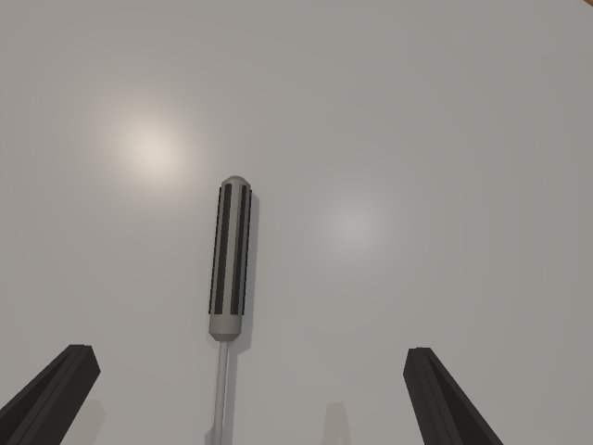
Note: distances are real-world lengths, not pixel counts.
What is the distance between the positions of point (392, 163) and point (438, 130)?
3.0 cm

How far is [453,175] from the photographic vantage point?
168 mm

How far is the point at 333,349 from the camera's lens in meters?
0.15

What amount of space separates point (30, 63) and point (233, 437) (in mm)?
197

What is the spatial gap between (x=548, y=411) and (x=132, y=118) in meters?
0.22

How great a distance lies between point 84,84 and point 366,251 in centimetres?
15.7

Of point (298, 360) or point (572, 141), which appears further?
point (572, 141)

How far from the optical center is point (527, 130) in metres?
0.18

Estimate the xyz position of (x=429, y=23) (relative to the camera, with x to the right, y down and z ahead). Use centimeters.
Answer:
(7.1, -10.6, 19.1)

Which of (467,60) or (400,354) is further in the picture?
(467,60)

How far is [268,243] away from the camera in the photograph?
0.515ft

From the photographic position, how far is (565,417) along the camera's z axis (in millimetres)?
142

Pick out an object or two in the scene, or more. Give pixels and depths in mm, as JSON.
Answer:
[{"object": "screwdriver", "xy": [229, 279], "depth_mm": 140}]

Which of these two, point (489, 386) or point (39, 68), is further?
point (39, 68)

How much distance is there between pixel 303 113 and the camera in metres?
0.17

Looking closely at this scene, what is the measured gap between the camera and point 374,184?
6.52 inches

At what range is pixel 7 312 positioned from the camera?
0.480 ft

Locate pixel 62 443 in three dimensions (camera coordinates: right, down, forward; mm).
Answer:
(-88, 83, 135)
